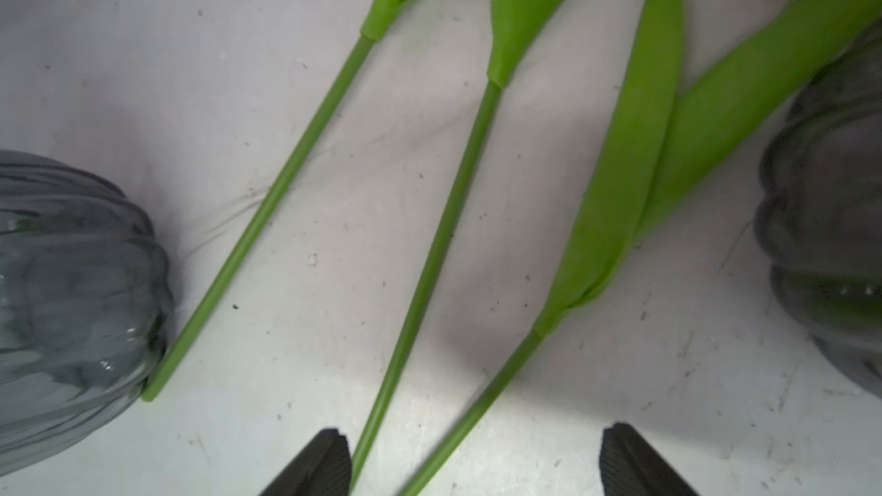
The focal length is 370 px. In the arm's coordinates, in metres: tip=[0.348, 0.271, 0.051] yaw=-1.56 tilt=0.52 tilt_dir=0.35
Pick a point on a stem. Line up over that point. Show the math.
Stem: at (362, 49)
Going straight down, the gripper lands at: (492, 395)
Offset right in the image ≈ -0.045 m
Offset up in the image ≈ 0.111 m
Image right, in the arm's axes = (cos(yaw), sin(yaw)) = (cos(-1.56), sin(-1.56)) = (0.011, -1.000)
Image up, in the arm's axes = (-sin(yaw), cos(yaw)) = (1.000, 0.011)
Move = offset right × image right + offset up × image up = -0.045 × (0.011, -1.000) + 0.111 × (1.000, 0.011) = (0.111, 0.046) m
Target = tip + move = (0.348, 0.271) + (0.111, 0.046) = (0.459, 0.317) m
Distance to move = √(0.111² + 0.046²) = 0.120 m
Lined up before the move (within 0.02 m)? 0.120 ≥ 0.02, so no
